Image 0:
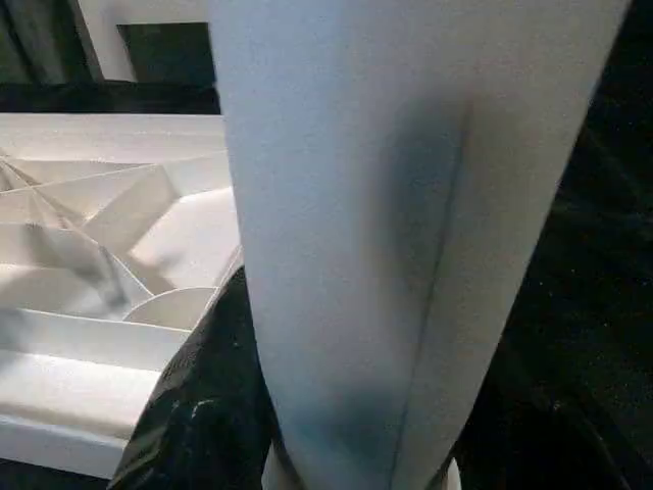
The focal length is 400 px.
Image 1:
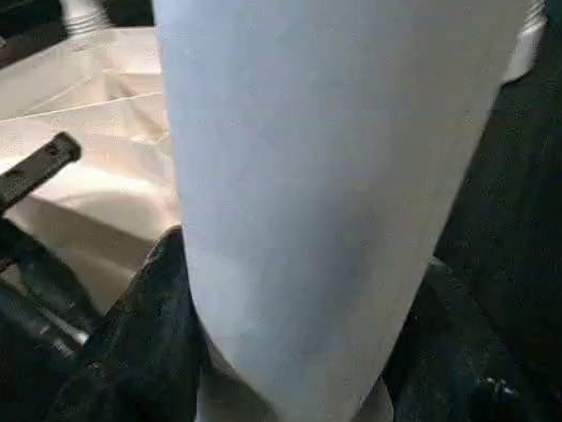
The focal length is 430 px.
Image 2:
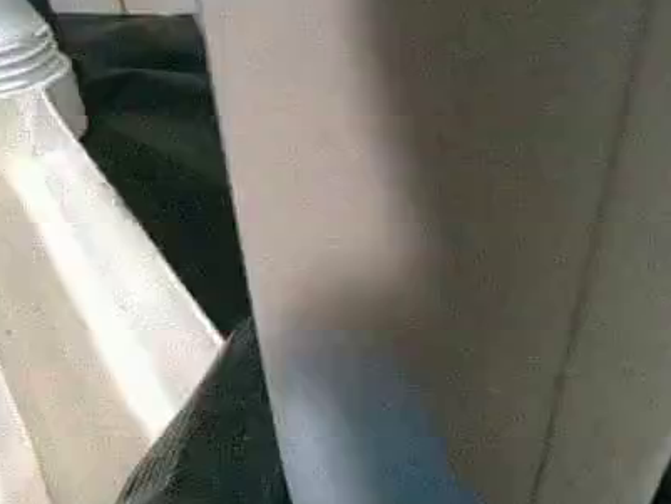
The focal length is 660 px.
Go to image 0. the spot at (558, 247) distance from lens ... 28.8cm
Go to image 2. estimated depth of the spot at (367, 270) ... 5.3cm
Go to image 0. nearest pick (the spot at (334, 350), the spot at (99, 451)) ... the spot at (334, 350)
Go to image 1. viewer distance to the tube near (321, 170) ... 5.1cm
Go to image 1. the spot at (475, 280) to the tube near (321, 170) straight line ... 16.7cm
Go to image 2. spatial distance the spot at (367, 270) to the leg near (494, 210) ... 1.1cm
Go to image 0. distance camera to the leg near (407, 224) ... 5.0cm
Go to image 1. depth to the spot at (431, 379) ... 6.9cm
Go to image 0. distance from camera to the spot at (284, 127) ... 4.7cm
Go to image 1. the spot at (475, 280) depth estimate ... 19.3cm
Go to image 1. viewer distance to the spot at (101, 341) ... 5.9cm
